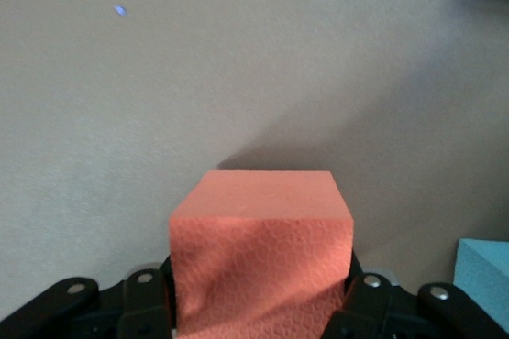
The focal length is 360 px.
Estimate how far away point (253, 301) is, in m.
0.117
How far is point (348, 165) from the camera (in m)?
0.181
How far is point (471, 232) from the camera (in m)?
0.186
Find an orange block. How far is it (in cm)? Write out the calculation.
Location: (260, 238)
Opposite edges: (171, 254), (350, 254)
Apparent size = 350 − 171 = 179 px
Actual size ≈ 5.8 cm
Depth = focal length × actual size ÷ apparent size = 360 × 5.8 ÷ 179 = 11.7 cm
